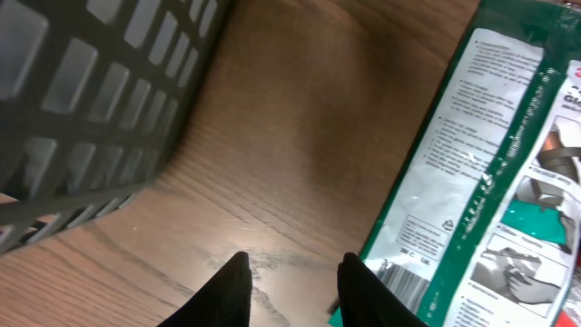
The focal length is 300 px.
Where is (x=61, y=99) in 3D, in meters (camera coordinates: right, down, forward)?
(-0.082, -0.023, 0.103)

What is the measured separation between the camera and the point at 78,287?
0.244m

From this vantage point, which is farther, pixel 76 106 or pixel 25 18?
pixel 76 106

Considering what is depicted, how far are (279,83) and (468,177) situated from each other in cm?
16.3

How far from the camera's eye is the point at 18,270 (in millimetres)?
246

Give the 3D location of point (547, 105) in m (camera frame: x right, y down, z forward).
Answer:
(0.185, -0.042, 0.212)

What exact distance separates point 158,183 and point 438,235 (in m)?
0.224

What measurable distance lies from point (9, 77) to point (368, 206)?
8.49 inches

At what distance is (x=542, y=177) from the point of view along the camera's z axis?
0.688 ft

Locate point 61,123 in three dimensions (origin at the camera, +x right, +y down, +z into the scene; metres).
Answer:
(-0.085, -0.015, 0.107)

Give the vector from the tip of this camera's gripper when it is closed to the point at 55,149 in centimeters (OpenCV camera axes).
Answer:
(-8.8, -3.9, 1.4)

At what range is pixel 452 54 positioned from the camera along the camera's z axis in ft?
0.781

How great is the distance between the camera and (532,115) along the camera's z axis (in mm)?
212

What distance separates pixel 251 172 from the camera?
0.241 m

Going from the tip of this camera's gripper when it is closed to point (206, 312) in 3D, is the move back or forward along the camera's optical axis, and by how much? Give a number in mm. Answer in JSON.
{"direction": "back", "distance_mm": 36}

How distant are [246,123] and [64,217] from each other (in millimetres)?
140

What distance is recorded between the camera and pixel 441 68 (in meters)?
0.237

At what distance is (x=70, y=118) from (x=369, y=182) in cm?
19.5

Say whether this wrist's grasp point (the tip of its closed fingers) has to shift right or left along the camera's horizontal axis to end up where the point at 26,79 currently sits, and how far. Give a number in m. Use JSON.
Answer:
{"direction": "left", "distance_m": 0.080}

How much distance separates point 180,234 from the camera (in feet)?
0.793

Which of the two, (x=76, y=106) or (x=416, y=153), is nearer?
(x=76, y=106)

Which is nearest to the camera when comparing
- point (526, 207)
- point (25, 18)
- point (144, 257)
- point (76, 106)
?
point (25, 18)

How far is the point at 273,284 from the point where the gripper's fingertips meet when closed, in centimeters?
15.5

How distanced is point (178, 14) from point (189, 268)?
0.187m

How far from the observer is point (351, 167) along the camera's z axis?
0.779 feet

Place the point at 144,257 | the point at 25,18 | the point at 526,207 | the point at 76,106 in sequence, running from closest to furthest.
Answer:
the point at 25,18 < the point at 76,106 < the point at 526,207 < the point at 144,257

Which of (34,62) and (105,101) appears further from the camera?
(105,101)
